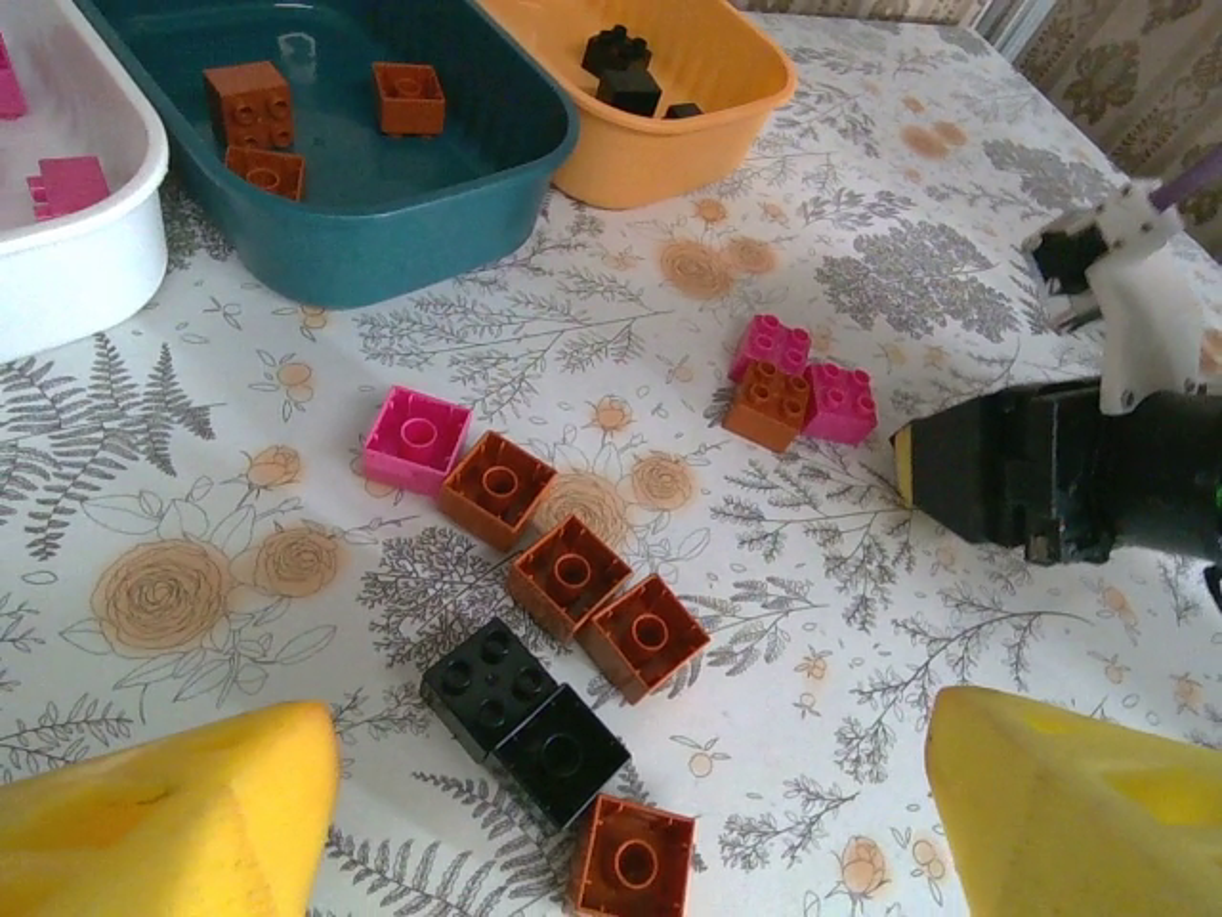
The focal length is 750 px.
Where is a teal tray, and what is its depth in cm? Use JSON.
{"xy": [401, 214], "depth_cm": 27.5}
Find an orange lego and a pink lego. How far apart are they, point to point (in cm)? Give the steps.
Orange lego: pixel (249, 94), depth ≈ 33.3 cm
Pink lego: pixel (417, 438), depth ≈ 28.3 cm
Offset in the image plane ≈ 18.1 cm
Depth offset = 33.3 - 28.3 = 5.0 cm
Total distance = sqrt(offset in the image plane^2 + depth offset^2) = sqrt(18.1^2 + 5.0^2) = 18.8 cm
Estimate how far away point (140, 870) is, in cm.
5.9
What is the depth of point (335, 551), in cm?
26.5
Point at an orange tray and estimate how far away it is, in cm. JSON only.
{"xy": [715, 62], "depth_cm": 46.1}
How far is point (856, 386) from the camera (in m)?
0.36
